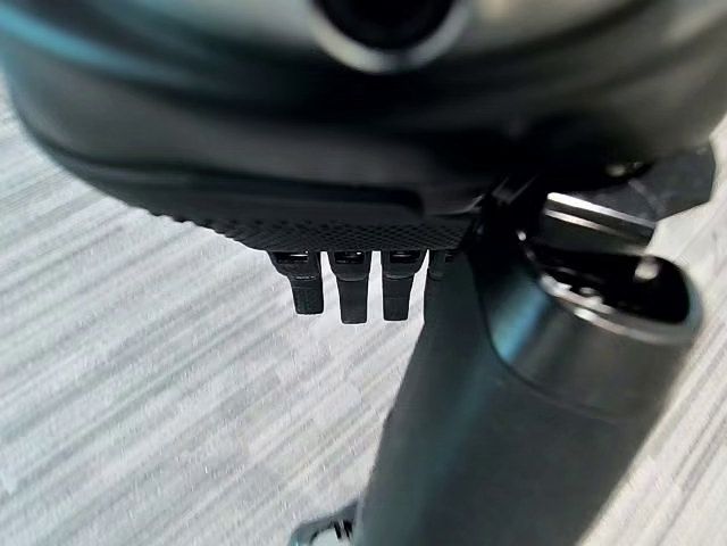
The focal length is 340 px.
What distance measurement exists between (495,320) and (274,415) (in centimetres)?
58.1

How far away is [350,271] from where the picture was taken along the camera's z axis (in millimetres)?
140

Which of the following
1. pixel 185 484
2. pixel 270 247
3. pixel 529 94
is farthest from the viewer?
pixel 185 484

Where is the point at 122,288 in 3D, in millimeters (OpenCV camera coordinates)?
(-430, 3, 575)

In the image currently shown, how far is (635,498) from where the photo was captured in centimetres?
65.5

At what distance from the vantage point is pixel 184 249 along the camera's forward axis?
609mm

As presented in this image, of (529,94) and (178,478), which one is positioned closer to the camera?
(529,94)

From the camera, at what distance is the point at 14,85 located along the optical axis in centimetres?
4.8

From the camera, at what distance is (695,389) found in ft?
2.436

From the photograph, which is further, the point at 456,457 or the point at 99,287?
the point at 99,287

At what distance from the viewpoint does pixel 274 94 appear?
0.045 m

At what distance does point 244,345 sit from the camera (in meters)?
0.585

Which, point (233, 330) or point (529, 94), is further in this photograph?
point (233, 330)

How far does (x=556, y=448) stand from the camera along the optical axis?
56 mm

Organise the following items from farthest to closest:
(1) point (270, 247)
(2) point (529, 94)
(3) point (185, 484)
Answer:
(3) point (185, 484) > (1) point (270, 247) > (2) point (529, 94)

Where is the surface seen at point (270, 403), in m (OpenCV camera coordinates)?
(-0.180, 0.193, 0.568)

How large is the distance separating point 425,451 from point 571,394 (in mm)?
32

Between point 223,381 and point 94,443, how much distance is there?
0.634 ft

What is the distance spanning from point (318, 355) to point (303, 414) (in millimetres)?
99

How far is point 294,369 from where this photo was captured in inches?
23.20

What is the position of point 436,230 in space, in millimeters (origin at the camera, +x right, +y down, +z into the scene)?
(13, -13, 80)

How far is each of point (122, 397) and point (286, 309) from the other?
27.9 centimetres

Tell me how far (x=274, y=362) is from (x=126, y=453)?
0.801 feet
